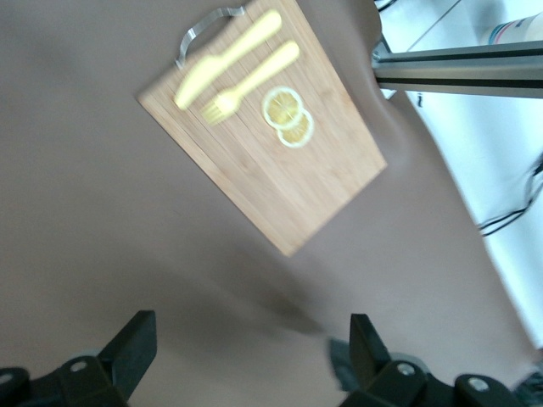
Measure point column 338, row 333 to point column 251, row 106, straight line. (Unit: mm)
496
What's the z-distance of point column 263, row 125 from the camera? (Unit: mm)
462
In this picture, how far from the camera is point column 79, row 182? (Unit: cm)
41.4
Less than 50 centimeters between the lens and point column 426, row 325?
no
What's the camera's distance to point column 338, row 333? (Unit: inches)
27.0
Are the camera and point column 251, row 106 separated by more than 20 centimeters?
yes
